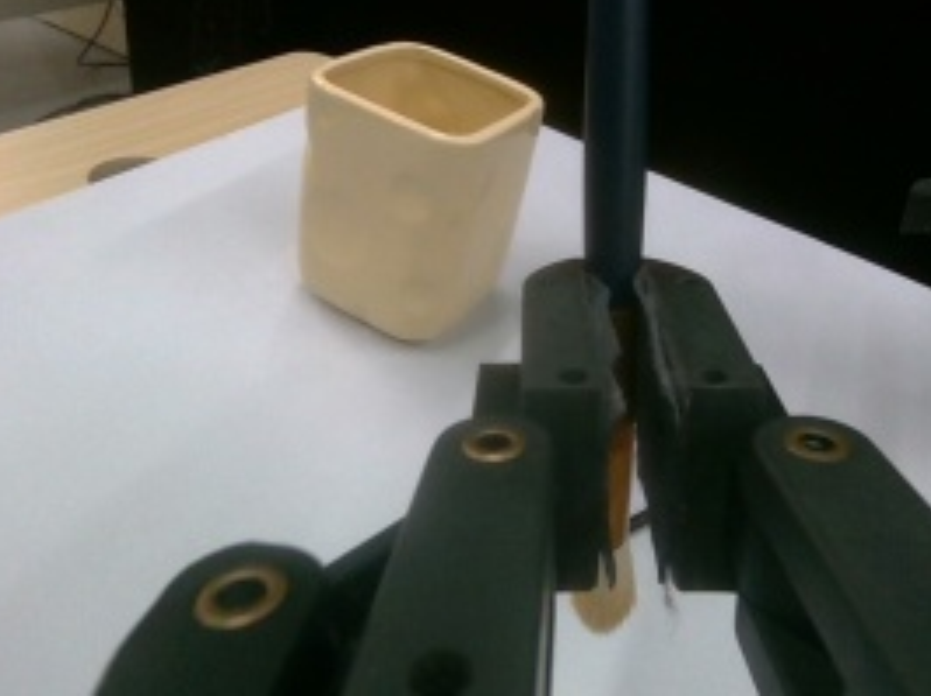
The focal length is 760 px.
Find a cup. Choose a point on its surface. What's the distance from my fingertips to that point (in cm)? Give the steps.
Where the fingertips would meet: pixel (604, 327), depth: about 11.4 cm
Cup: pixel (386, 162), depth: about 29.9 cm
Ahead = object depth - fingertip depth = 29.9 - 11.4 = 18.5 cm
Right of the fingertips: about -7.0 cm
Down from the fingertips: about -5.3 cm
Straight-line distance = sqrt(ahead^2 + right^2 + down^2) = sqrt(18.5^2 + (-7.0)^2 + (-5.3)^2) = 20.5 cm
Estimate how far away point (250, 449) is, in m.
0.287
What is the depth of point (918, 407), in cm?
41.2
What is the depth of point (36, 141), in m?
0.451
